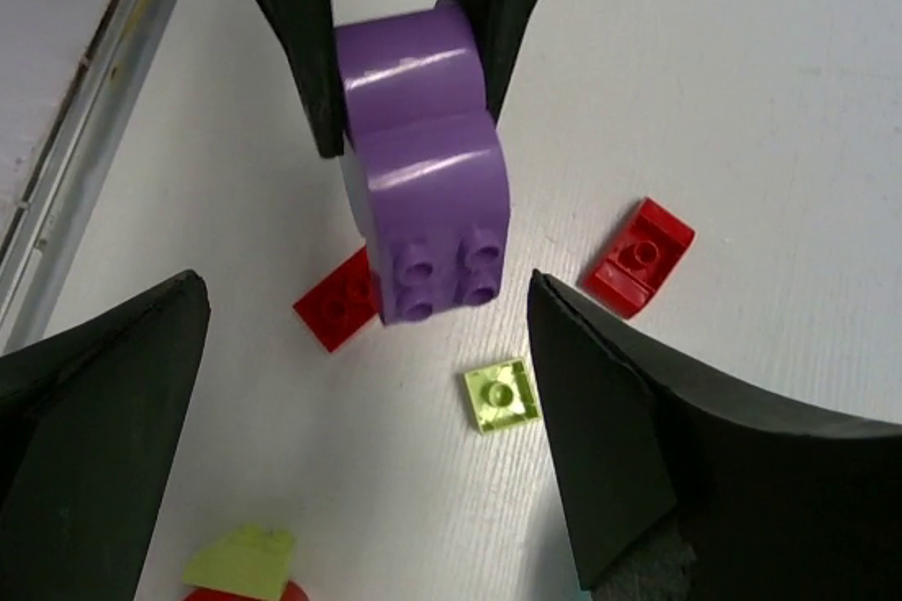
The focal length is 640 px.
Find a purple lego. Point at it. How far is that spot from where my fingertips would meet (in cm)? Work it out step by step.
Where the fingertips would meet: at (366, 289), depth ≈ 14.9 cm
Purple lego: at (423, 166), depth ≈ 14.2 cm
Forward = object depth - fingertip depth = 14.2 - 14.9 = -0.7 cm
Right of the fingertips ≈ 1.3 cm
Down from the fingertips ≈ -2.8 cm
Distance = √(forward² + right² + down²) = √((-0.7)² + 1.3² + (-2.8)²) = 3.2 cm
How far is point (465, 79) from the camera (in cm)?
14.7
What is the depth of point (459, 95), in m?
0.148
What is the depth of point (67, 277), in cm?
35.8
